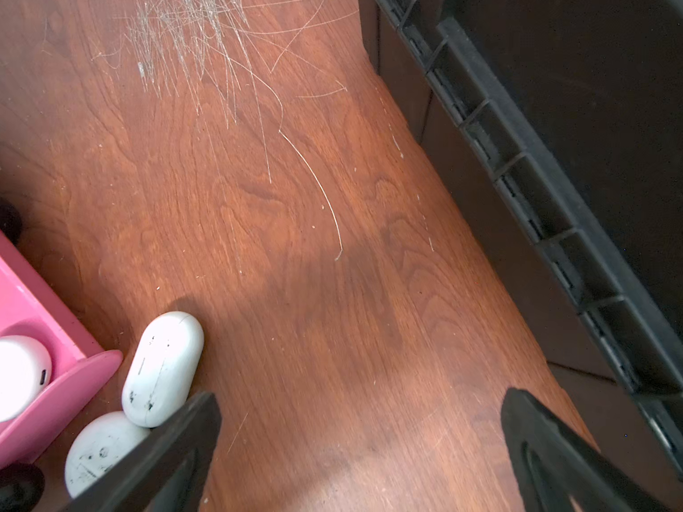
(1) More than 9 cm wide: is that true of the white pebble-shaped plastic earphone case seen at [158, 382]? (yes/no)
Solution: no
